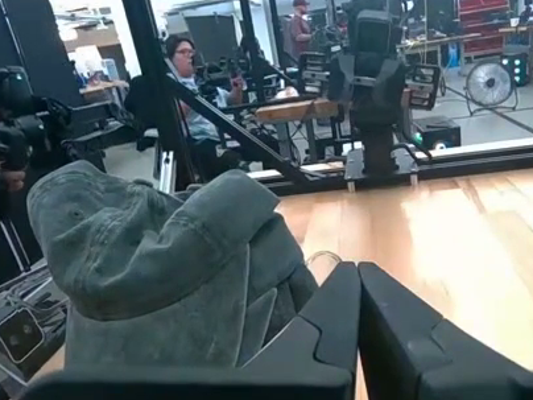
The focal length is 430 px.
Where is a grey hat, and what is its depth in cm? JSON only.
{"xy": [173, 297], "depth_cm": 26.7}
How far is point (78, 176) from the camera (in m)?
0.295
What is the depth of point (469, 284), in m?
0.400
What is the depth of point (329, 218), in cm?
58.9
